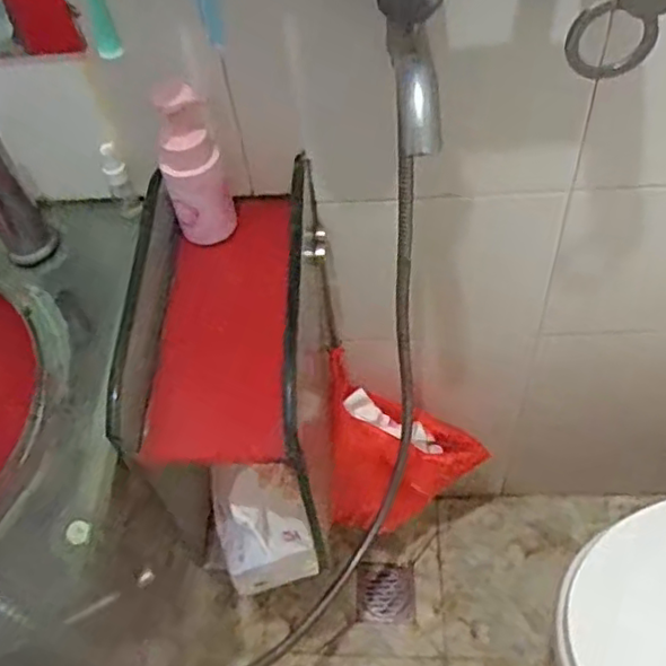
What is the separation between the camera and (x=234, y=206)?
0.74m

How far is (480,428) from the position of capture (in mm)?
1140

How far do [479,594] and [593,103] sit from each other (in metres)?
0.87

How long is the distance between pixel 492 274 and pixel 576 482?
612 millimetres

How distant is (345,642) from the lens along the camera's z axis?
1.19 meters

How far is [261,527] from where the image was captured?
0.74 metres

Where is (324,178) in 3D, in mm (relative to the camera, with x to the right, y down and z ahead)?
(-9, -163, 745)

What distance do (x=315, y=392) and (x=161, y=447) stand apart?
38.6 cm

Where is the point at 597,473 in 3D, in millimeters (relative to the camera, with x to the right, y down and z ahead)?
(463, 245, 1263)

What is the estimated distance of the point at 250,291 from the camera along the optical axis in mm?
1068

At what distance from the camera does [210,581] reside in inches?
47.25

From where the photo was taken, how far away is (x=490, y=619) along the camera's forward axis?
120.3 centimetres

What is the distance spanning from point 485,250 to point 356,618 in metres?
0.72

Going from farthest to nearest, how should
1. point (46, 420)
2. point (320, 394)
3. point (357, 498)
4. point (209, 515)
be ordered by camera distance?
point (209, 515)
point (357, 498)
point (320, 394)
point (46, 420)

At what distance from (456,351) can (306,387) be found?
0.800 ft

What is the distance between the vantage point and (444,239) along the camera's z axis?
78.1 cm

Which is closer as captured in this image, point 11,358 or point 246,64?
point 246,64

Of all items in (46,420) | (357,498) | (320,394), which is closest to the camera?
(46,420)

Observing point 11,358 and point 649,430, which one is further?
point 649,430

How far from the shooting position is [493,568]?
4.075 ft

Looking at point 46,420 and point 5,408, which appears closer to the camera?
point 46,420

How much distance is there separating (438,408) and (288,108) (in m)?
0.57

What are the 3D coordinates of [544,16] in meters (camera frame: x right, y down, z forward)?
(0.178, -0.267, 0.594)
